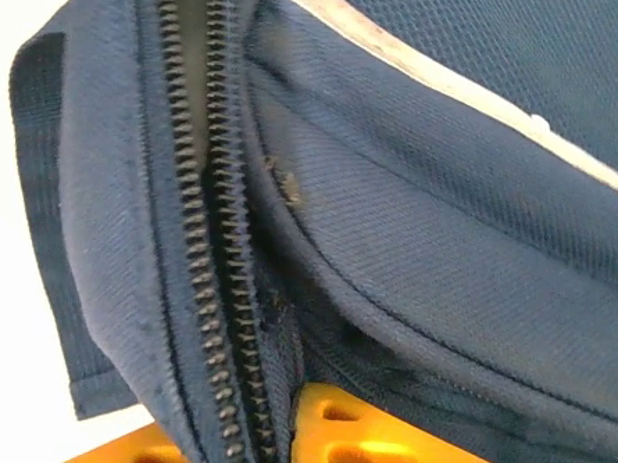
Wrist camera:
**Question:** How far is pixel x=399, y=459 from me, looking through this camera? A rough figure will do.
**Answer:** 3 in.

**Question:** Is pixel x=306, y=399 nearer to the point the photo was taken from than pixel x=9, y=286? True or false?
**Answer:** True.

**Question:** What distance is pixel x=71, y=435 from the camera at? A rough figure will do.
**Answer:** 8 in.

